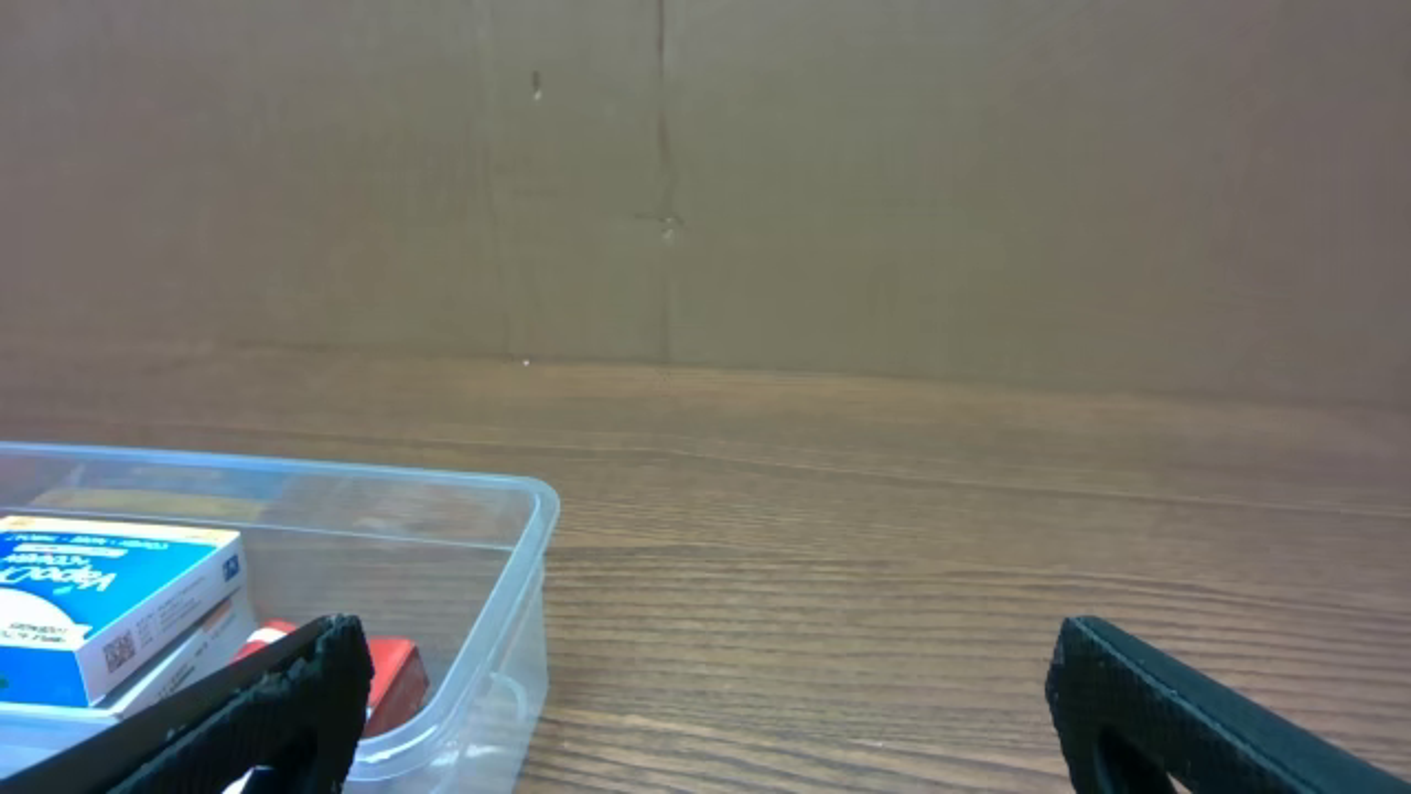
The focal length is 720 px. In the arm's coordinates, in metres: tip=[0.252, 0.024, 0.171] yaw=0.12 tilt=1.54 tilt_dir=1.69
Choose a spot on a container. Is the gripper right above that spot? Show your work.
Container: pixel (404, 548)
Going straight down, the gripper lands: below the picture
Error right in the picture ≈ -0.129 m
Error up in the picture ≈ 0.178 m
Picture right, in the arm's axes = (cos(yaw), sin(yaw)) = (cos(0.12), sin(0.12)) = (0.993, 0.120)
Picture up, in the arm's axes = (-sin(yaw), cos(yaw)) = (-0.120, 0.993)
Move = error right × picture right + error up × picture up = -0.129 × (0.993, 0.120) + 0.178 × (-0.120, 0.993) = (-0.149, 0.161) m
Goal = tip + move = (0.252, 0.024) + (-0.149, 0.161) = (0.103, 0.185) m
Distance to move = √((-0.149)² + 0.161²) = 0.219 m
Lined up (within 0.02 m)? 0.219 ≥ 0.02, so no
